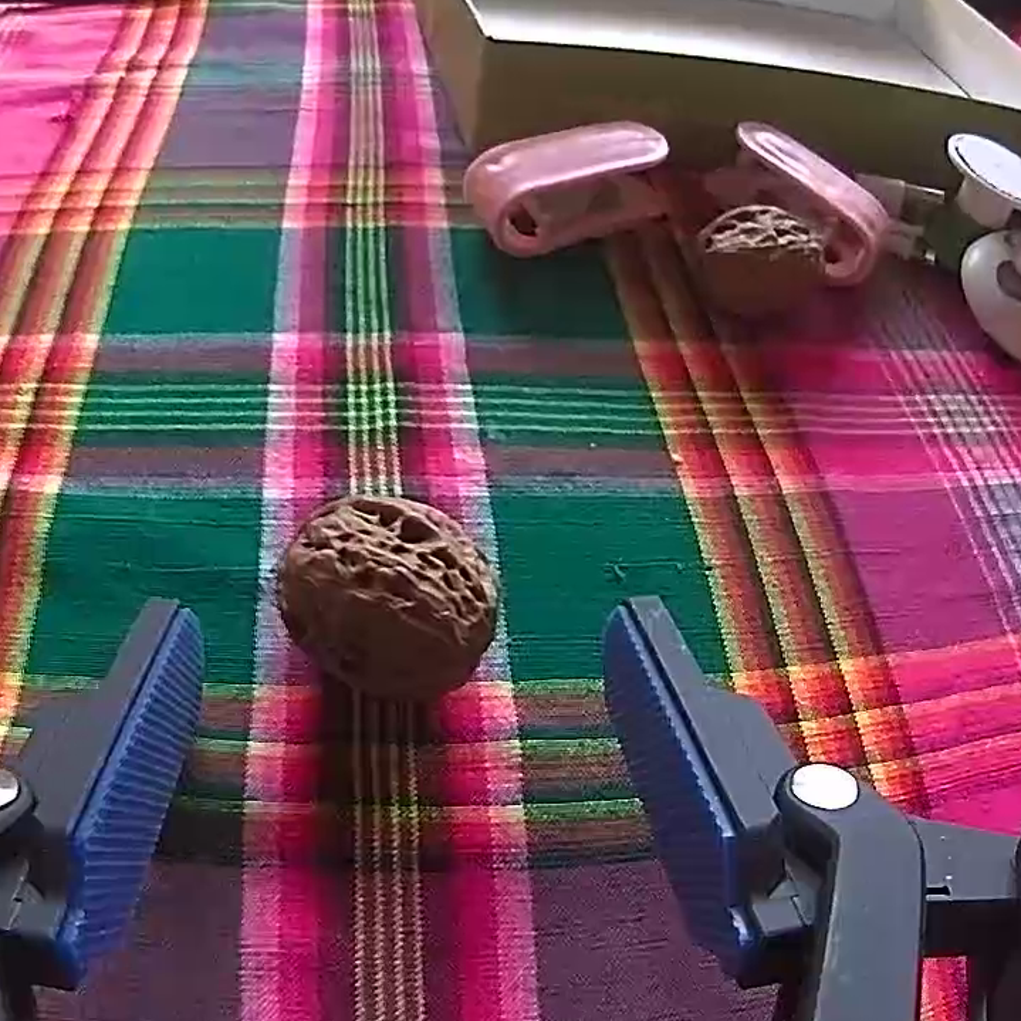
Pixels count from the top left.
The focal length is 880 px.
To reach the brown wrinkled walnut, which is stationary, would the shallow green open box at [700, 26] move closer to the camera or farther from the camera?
Closer.
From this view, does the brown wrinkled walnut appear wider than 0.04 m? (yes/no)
No.
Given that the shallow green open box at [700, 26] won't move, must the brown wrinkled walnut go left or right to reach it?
Right.
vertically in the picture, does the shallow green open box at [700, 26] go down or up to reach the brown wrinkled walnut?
Down.
